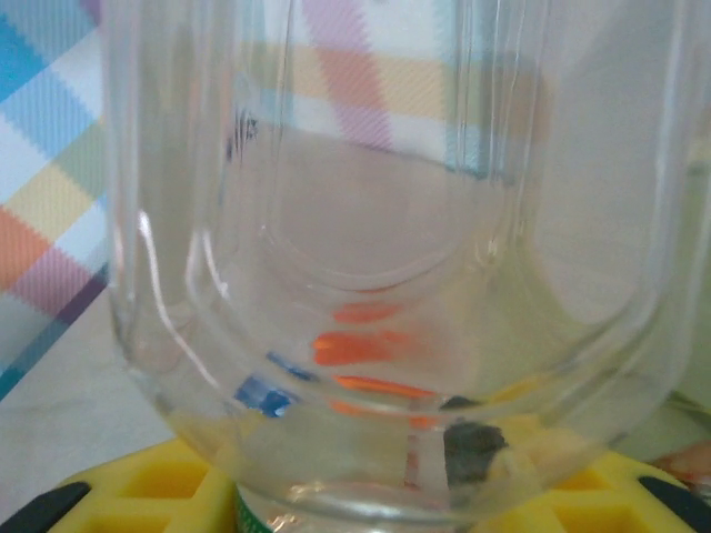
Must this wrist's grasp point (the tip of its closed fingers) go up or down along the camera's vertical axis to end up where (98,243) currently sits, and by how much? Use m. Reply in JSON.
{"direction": "up", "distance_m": 0.075}

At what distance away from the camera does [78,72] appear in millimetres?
598

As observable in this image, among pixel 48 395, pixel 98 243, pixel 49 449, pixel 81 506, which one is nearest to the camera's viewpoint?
pixel 81 506

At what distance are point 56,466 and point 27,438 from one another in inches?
2.79

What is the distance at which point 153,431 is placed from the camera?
521 millimetres

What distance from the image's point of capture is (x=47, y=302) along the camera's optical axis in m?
0.665

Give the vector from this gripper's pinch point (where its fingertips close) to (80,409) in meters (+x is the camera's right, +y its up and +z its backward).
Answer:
(-0.353, -0.149, -0.471)

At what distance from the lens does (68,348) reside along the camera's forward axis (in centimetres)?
62.4

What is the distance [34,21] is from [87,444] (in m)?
0.529

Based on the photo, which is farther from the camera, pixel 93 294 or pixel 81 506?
pixel 93 294

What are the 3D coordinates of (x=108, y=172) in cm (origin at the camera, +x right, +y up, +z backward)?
(-38.0, 15.0, -68.0)

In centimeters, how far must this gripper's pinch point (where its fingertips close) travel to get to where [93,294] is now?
76.9

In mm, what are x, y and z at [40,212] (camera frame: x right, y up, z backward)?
(-441, 79, -615)

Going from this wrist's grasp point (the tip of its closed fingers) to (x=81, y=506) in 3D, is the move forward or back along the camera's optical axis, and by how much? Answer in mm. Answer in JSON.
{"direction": "back", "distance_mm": 36}

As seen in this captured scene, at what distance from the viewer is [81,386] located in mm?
582

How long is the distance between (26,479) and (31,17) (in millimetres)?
567

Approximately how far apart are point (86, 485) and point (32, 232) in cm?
69.6

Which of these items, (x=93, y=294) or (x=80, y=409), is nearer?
(x=80, y=409)

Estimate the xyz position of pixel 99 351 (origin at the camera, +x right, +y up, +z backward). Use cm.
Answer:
(-35.2, -11.7, -60.8)

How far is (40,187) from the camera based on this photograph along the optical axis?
0.605 metres

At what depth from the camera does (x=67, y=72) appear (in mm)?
586

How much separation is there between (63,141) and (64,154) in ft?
0.062

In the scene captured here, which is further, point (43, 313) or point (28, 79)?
point (43, 313)

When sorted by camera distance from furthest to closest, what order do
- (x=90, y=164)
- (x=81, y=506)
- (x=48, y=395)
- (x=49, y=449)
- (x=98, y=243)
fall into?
(x=98, y=243)
(x=90, y=164)
(x=48, y=395)
(x=49, y=449)
(x=81, y=506)

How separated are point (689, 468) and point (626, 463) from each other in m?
0.328

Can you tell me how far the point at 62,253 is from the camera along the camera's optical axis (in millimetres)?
660

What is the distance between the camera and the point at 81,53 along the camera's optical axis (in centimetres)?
59.5
